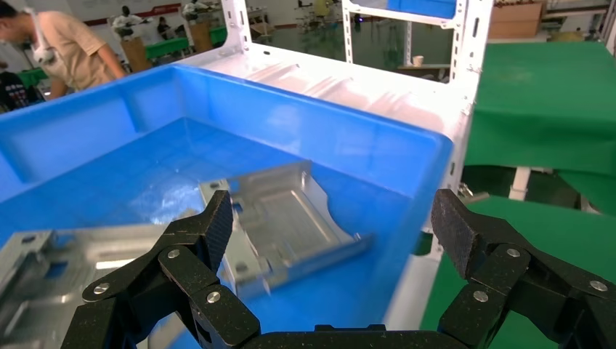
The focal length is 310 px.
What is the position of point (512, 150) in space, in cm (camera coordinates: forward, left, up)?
(133.9, -88.7, 10.1)

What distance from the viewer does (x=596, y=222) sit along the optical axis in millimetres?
631

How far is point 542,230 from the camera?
2.050ft

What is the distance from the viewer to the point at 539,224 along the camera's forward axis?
0.64 m

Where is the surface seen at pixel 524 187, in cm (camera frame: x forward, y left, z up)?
(143.4, -100.1, -5.6)

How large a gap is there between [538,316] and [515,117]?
4.616 feet

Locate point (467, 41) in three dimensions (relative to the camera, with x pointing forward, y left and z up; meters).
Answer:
(0.486, -0.253, 0.206)

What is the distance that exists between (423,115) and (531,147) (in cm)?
114.9

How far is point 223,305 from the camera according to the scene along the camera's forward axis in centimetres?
8.7

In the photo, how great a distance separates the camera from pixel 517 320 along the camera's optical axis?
47.8 cm

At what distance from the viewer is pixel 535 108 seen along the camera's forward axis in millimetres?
1250

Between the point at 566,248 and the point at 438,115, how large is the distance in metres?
0.39

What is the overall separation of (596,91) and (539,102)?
0.722 ft

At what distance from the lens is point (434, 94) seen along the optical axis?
0.49 meters

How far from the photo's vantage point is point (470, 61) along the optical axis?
0.49 m

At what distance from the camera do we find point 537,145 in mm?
1297

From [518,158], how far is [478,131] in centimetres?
21.0

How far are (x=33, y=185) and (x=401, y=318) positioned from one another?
1.783ft
